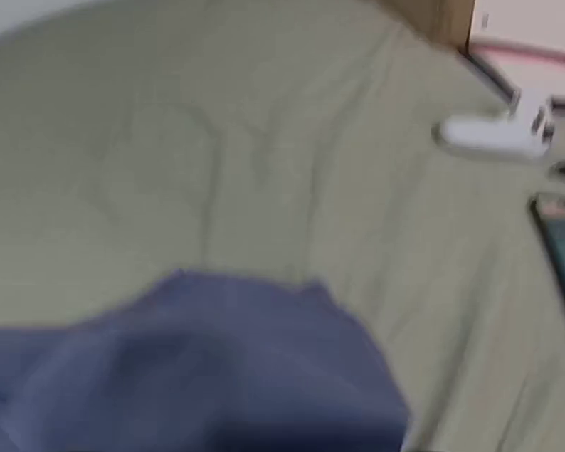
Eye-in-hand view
nearest pick (the spot at pixel x=112, y=296, the spot at pixel x=366, y=27): the spot at pixel x=112, y=296
distance from camera to the spot at pixel x=138, y=205: 0.332m
the spot at pixel x=166, y=221 depth value: 0.315m
measured depth of the spot at pixel x=77, y=75: 0.552m
